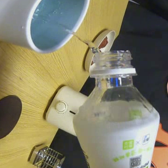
| measured depth of the bottle at (117, 139) | 76 mm. |
| depth of the cup at (31, 11) | 88 mm. |
| extra depth of the point at (145, 53) over the point at (70, 18) | 679 mm. |
| more remote of the point at (156, 165) and the white round-bodied gadget at (65, 109) | The point at (156, 165). |
| est. distance the white round-bodied gadget at (65, 109) to the point at (62, 70) | 129 mm. |
